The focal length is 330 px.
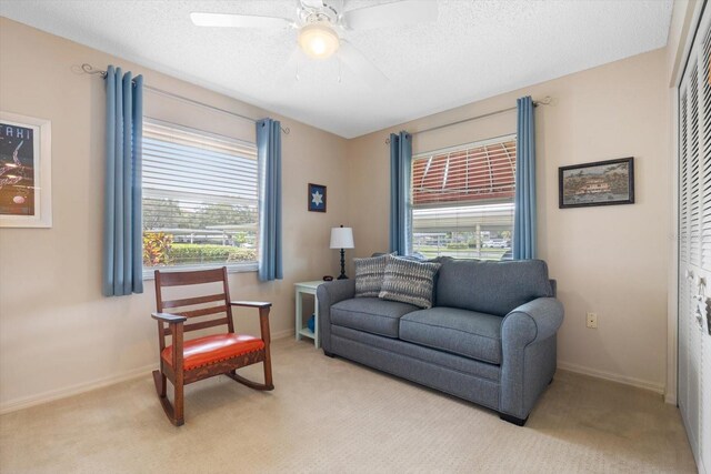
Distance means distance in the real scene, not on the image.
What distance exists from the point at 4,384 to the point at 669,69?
15.5ft

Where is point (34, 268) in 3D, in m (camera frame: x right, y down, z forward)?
(-2.11, 0.20, 2.15)

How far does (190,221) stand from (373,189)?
6.98 feet

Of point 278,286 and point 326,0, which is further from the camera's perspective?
point 278,286

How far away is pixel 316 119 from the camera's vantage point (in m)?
3.77

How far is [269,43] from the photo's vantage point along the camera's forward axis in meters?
2.33

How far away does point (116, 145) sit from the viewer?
2379 mm

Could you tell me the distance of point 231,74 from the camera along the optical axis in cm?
278

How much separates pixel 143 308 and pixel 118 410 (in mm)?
790

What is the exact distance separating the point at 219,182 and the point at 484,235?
263 centimetres

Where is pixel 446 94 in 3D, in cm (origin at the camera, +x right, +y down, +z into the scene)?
(87, -136, 313)

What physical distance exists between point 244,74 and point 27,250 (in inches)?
78.8

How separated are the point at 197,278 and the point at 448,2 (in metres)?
2.49

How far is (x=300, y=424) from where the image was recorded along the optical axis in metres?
1.93

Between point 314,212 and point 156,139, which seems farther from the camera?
point 314,212

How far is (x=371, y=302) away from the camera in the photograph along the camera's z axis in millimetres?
2879

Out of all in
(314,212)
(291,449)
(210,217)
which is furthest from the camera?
(314,212)

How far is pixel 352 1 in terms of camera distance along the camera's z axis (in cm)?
189

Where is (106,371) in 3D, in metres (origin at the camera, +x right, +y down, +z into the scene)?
(-1.86, 1.00, 2.44)

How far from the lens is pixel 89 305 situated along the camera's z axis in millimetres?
2373

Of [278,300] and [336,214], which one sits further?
[336,214]

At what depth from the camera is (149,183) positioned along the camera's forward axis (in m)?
2.69

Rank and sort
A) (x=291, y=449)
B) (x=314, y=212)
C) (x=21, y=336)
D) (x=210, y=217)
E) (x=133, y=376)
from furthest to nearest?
(x=314, y=212) → (x=210, y=217) → (x=133, y=376) → (x=21, y=336) → (x=291, y=449)
